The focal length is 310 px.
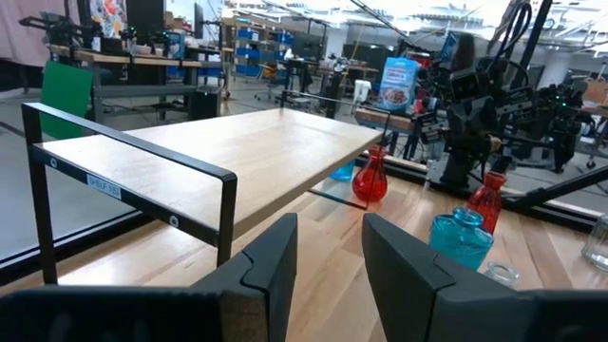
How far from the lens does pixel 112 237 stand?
1.277 ft

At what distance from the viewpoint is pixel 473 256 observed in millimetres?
354

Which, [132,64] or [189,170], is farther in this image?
[132,64]

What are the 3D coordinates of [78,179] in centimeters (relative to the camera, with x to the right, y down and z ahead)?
(-16.7, 0.4, 22.3)

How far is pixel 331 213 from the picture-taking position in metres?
0.534

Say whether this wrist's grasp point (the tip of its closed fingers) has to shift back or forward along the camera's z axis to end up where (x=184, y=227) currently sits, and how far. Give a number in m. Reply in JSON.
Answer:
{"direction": "forward", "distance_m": 0.071}

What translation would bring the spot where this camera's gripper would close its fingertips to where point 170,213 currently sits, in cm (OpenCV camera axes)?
(-9.2, 0.5, 7.5)

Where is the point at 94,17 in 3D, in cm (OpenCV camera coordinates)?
(-142.2, -104.8, 204.2)

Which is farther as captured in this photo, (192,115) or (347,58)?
(347,58)

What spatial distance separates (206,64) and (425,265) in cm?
294.5

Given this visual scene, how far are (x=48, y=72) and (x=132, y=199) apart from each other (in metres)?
2.505

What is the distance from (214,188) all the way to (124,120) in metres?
3.366

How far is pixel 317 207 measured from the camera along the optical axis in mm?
548

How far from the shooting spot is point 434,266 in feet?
0.221

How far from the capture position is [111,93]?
2.517m

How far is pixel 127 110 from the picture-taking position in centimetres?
312.5

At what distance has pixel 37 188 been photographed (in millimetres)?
247

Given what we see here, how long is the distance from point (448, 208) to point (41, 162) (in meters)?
0.633

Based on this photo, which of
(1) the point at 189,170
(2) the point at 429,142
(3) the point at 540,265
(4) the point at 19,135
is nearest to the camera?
(1) the point at 189,170

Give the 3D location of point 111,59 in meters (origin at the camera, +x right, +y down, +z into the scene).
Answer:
(-1.299, -0.763, 2.033)

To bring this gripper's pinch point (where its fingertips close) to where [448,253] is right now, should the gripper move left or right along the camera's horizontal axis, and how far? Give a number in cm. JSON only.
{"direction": "right", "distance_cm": 15.7}

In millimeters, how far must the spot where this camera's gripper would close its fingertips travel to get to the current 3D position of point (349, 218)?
423

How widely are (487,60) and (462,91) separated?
82mm

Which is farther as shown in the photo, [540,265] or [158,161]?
[540,265]

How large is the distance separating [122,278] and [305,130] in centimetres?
28.4

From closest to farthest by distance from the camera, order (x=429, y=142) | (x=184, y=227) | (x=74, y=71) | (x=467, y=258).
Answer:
1. (x=184, y=227)
2. (x=467, y=258)
3. (x=429, y=142)
4. (x=74, y=71)

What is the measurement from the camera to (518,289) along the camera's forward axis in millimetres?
397
